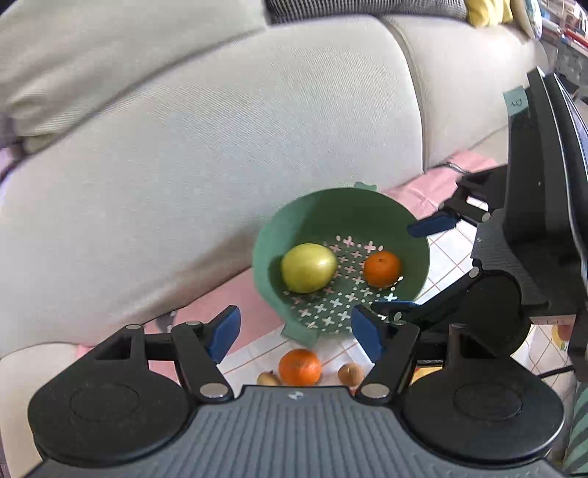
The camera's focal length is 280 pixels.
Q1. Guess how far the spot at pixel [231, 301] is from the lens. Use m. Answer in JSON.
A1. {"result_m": 0.368}

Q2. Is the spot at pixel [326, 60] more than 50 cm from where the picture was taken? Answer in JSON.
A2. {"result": false}

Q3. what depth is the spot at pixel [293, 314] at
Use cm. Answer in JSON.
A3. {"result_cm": 32.9}

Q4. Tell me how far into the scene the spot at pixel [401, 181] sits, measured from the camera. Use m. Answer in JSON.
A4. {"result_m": 0.464}

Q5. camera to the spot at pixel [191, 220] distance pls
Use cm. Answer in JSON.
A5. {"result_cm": 33.8}

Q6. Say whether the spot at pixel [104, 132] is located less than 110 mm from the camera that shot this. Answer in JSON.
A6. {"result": false}

